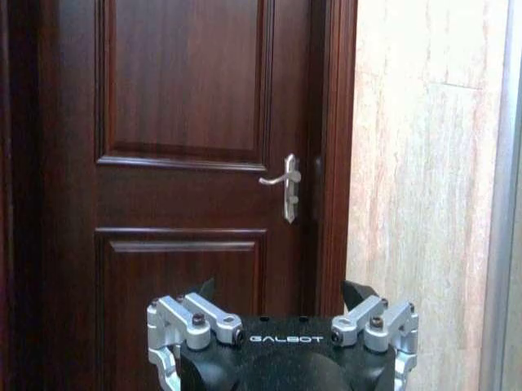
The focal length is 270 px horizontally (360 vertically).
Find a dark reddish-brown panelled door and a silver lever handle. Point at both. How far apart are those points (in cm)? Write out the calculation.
Dark reddish-brown panelled door: at (183, 163), depth: about 71.2 cm
Silver lever handle: at (288, 182), depth: about 75.8 cm
Difference in the image plane: about 28.8 cm
Depth difference = 75.8 - 71.2 = 4.6 cm
Total distance = sqrt(difference in the image plane^2 + depth difference^2) = sqrt(28.8^2 + 4.6^2) = 29.2 cm
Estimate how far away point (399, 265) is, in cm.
75.7
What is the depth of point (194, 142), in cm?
71.6
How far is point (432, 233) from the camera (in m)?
0.775
